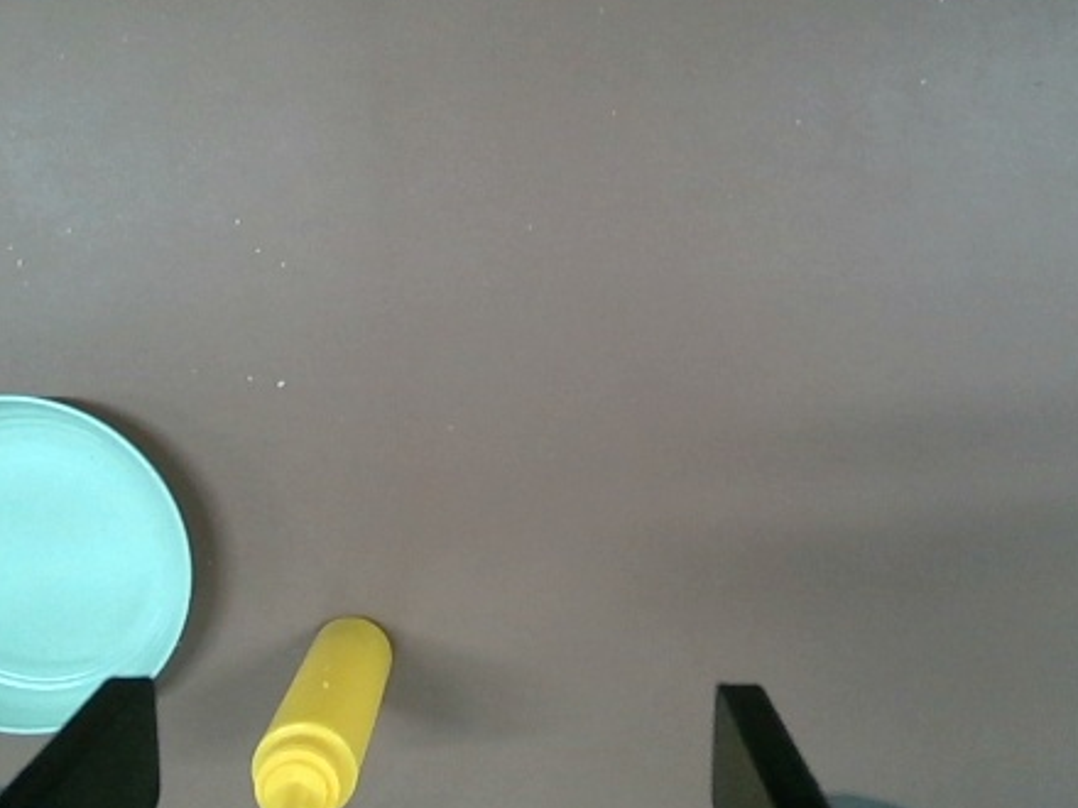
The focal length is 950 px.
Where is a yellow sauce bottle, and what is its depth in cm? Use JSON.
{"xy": [309, 757], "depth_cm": 41.9}
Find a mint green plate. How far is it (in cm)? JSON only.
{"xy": [15, 539], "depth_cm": 55.3}
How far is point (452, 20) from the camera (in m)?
0.523
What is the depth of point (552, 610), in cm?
55.9
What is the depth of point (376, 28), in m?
0.524
